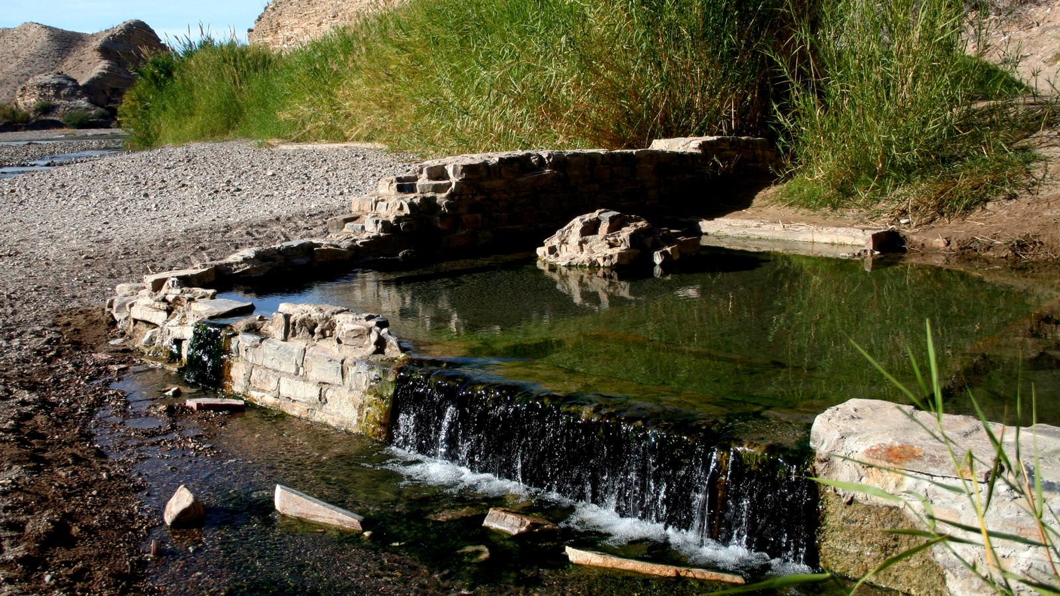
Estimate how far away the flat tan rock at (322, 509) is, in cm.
319.1
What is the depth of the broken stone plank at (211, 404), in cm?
446.5
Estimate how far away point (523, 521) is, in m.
3.115
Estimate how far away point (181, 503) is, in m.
3.137
